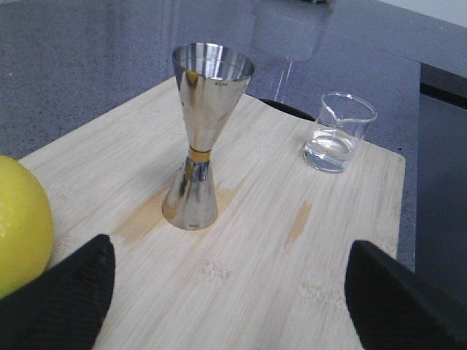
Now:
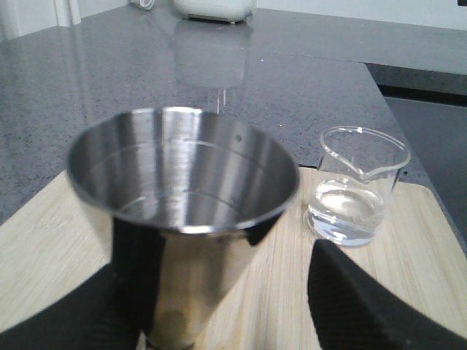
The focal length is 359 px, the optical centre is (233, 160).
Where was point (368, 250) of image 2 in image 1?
[336, 176]
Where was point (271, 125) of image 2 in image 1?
[310, 93]
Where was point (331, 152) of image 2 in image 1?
[326, 106]
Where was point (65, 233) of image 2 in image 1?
[155, 118]
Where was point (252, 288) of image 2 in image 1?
[254, 173]
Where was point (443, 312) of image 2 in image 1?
[364, 215]
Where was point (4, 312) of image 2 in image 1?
[120, 144]
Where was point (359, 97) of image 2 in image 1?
[397, 89]
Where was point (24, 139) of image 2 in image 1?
[133, 61]
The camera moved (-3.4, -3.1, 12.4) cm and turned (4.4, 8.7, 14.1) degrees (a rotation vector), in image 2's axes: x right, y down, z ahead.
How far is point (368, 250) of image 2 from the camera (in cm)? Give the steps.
Match in image 1: (336, 176)
Lens distortion: small
With the camera's turn undone = (336, 176) rotated by (-4.4, -8.7, -14.1) degrees = (284, 184)
Disparity in x = 284 - 368 = -84 px
Pixels from centre = 284 - 233 = 51 px
Depth = (focal length · move right - pixels from centre · move ahead) / disparity = (359 · (-3.4) - 51 · 12.4) / (-84) = (-1220.6 - 632.4) / (-84) = -1853 / (-84) = 22.1 cm
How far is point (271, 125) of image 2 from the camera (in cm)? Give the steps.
Match in image 1: (310, 93)
Lens distortion: small
With the camera's turn undone = (310, 93) rotated by (-4.4, -8.7, -14.1) degrees = (240, 112)
Disparity in x = 240 - 271 = -31 px
Pixels from centre = 240 - 233 = 7 px
Depth = (focal length · move right - pixels from centre · move ahead) / disparity = (359 · (-3.4) - 7 · 12.4) / (-31) = (-1220.6 - 86.8) / (-31) = -1307.4 / (-31) = 42.2 cm
